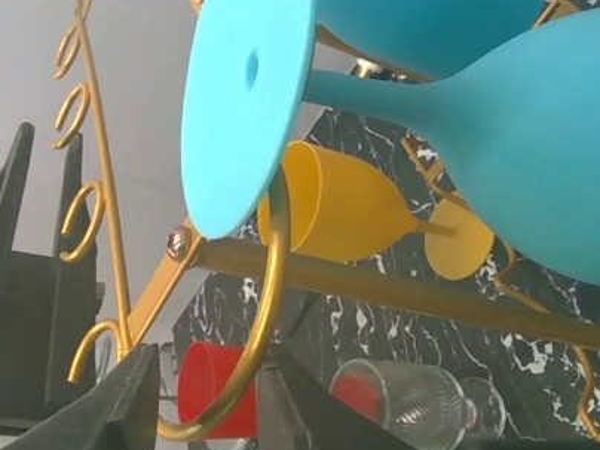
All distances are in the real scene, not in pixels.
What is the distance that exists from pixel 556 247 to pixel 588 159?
2.7 cm

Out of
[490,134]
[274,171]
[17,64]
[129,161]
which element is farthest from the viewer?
[129,161]

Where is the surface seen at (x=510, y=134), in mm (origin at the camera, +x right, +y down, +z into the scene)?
(49, -21, 162)

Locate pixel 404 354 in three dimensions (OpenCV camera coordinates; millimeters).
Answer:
(90, 114, 575)

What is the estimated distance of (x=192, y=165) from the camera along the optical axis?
16.3 cm

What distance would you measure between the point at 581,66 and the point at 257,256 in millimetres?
89

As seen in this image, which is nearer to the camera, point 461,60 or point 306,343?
point 461,60

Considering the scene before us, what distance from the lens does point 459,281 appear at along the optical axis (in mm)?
539

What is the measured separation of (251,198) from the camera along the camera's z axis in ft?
0.40

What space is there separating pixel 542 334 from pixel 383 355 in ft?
1.18

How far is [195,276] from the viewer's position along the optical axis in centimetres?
96.2

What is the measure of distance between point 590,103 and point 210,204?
0.292 feet

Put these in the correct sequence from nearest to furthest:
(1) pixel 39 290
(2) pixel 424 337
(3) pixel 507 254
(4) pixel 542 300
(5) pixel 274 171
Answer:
(5) pixel 274 171
(1) pixel 39 290
(4) pixel 542 300
(3) pixel 507 254
(2) pixel 424 337

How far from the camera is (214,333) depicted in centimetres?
90.5

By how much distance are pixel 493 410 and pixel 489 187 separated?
34.8 cm

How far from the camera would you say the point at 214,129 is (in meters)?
0.15

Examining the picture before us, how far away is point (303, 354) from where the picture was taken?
2.323 feet

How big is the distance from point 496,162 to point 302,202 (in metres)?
0.34

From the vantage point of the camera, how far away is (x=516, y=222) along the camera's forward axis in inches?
6.89

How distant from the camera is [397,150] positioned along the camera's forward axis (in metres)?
0.64

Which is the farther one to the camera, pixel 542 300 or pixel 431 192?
pixel 431 192

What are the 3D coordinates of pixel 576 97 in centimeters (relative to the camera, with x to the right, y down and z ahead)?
(6.2, -2.9, 15.8)
